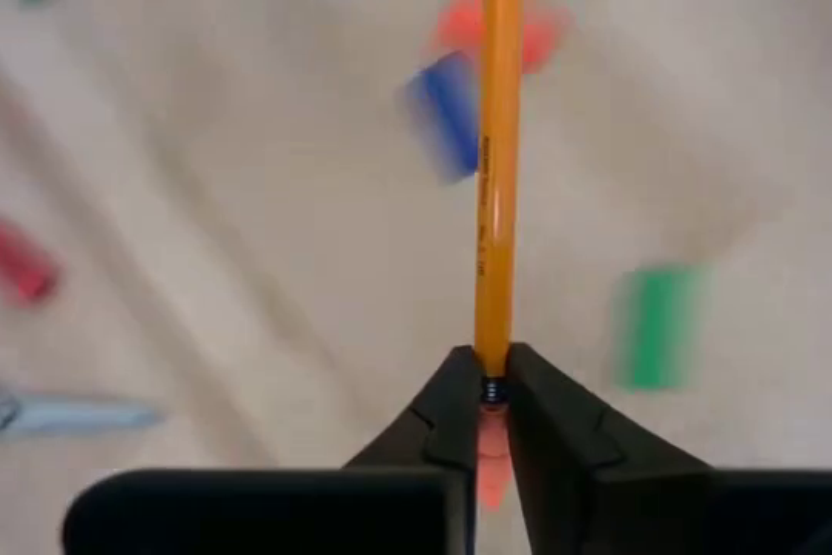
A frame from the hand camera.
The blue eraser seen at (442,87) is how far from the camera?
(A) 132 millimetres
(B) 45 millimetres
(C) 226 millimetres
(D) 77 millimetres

C

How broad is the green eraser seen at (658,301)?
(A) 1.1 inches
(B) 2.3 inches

A

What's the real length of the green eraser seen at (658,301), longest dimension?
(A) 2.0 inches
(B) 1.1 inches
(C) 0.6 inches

A

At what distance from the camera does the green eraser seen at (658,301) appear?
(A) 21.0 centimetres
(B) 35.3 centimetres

A

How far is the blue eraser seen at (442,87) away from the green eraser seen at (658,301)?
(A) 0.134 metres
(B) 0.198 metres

A

